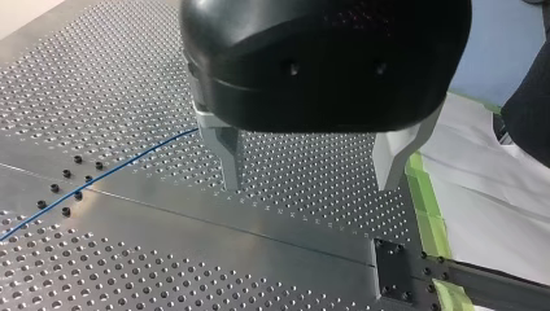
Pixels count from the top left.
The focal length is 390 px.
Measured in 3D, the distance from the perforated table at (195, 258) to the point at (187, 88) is 38.7 centimetres.
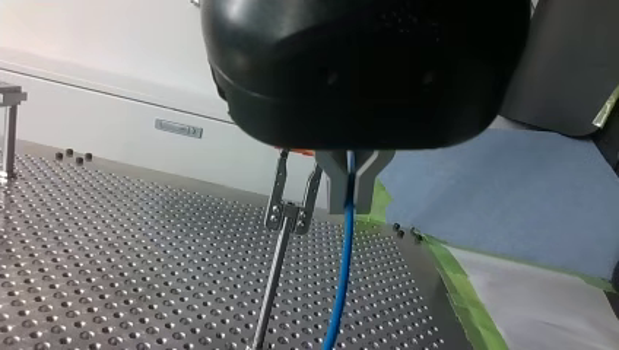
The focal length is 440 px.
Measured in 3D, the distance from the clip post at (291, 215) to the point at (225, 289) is 15.3 centimetres.
